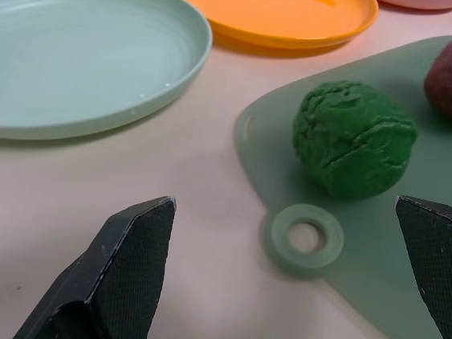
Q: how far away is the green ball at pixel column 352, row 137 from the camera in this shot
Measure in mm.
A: 135 millimetres.
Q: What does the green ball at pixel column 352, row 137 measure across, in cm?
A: 6.0 centimetres.
